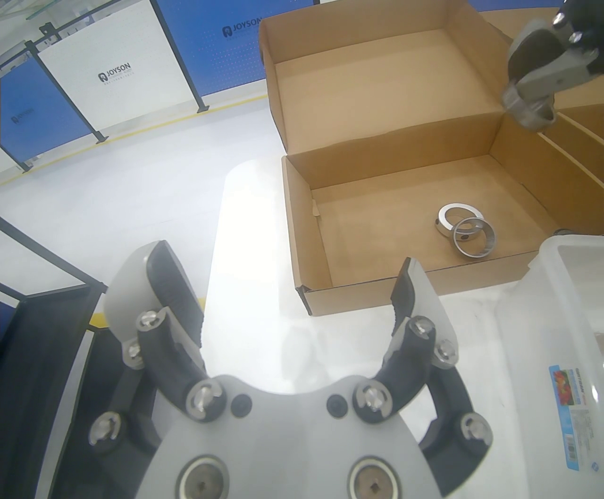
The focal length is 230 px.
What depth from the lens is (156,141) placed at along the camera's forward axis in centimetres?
244.7

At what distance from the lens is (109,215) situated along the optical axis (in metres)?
1.769

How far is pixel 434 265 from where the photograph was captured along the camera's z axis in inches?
9.94

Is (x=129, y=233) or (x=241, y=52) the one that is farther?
(x=241, y=52)

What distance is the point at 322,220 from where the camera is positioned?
323 mm

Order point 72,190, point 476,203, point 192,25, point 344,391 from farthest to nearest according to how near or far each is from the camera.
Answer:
point 72,190
point 192,25
point 476,203
point 344,391

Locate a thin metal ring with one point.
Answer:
(529,114)

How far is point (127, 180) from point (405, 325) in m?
2.616

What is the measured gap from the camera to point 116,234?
5.266 ft

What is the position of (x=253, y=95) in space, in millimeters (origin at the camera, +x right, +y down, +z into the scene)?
(-431, -1839, 2586)

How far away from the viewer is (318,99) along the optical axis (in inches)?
13.51

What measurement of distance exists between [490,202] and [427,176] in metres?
0.088

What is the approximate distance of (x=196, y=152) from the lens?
2.094m

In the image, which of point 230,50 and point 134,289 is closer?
point 134,289

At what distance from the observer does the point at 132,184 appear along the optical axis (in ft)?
6.530

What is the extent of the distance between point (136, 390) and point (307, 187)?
0.322 m

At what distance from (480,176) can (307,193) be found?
0.251 m

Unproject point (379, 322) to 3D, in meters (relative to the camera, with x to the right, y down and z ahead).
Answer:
(0.092, 0.072, 0.232)
